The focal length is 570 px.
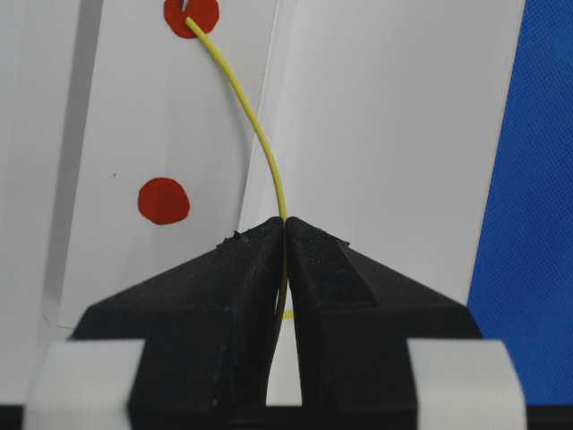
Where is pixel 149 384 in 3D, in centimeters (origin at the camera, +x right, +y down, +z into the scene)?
(-1.4, 1.9, 6.3)

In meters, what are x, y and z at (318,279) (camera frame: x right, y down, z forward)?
(0.007, 0.012, 0.096)

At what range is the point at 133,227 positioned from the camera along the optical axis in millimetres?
183

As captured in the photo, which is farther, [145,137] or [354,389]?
[145,137]

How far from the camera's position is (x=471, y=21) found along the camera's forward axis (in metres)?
0.203

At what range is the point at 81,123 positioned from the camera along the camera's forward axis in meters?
0.197

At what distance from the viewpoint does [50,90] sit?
0.197 m

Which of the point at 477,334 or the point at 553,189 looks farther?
the point at 553,189

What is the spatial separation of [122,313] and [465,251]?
0.164m

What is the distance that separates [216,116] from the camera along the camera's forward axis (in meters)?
0.179

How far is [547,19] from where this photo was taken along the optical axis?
208mm

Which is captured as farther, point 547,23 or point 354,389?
point 547,23

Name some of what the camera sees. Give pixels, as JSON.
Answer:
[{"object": "solder", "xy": [260, 134]}]

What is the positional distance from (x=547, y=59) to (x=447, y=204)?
0.215 feet

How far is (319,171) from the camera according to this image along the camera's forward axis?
205mm

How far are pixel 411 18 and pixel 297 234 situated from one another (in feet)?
0.349

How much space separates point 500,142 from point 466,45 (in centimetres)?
3.8

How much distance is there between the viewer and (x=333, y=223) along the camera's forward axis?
207 mm
